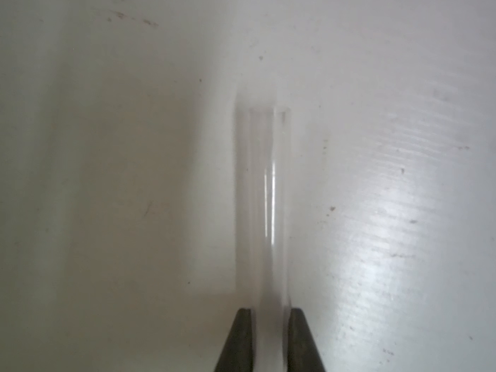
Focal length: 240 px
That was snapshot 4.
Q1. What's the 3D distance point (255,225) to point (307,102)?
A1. roughly 2.0 in

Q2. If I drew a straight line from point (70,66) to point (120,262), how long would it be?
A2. roughly 3.2 in

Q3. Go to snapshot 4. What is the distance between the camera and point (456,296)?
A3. roughly 3.4 in

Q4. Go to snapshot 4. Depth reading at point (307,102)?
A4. roughly 3.6 in

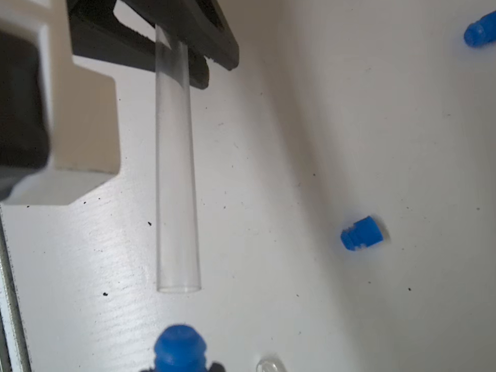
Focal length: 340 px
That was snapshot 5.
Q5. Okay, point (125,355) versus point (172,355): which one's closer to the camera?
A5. point (172,355)

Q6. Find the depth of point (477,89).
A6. roughly 10.1 in

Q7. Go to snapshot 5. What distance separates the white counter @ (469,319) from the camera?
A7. roughly 9.7 in

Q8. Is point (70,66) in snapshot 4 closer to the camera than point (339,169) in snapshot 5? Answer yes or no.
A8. yes

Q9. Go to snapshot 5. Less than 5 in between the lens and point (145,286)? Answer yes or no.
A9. no

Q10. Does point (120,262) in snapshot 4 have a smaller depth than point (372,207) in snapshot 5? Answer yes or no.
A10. yes

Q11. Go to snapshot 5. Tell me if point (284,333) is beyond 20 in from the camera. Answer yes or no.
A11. no

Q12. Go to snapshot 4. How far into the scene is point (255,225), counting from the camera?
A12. roughly 3.9 in

